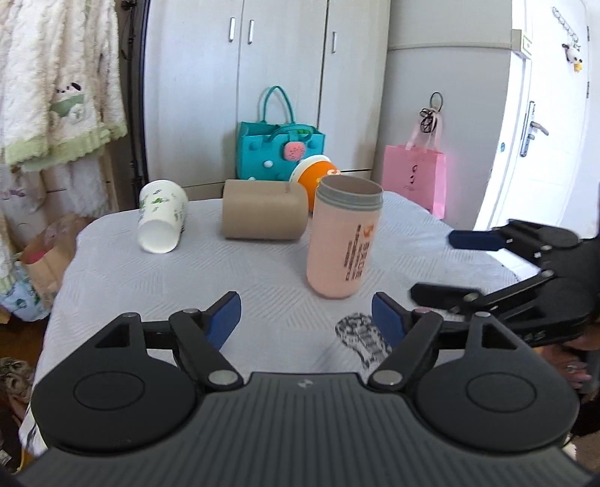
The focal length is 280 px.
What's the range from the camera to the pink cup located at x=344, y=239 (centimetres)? Roughly 24.0 centimetres
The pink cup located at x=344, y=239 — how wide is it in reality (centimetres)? Roughly 5.7 centimetres
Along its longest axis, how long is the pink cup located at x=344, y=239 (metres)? Roughly 0.120 metres
